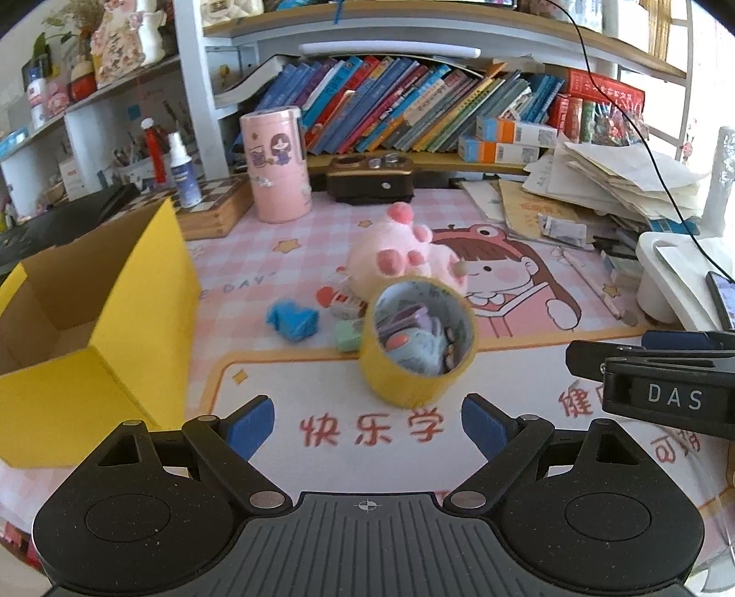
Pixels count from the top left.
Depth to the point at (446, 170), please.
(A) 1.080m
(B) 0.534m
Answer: (B)
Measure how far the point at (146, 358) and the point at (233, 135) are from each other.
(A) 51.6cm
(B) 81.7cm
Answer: (A)
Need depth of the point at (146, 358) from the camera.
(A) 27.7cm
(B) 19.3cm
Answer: (B)
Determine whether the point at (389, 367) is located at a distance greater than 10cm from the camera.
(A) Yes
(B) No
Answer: (A)
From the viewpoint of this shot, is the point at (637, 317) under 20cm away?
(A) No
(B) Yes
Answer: (A)
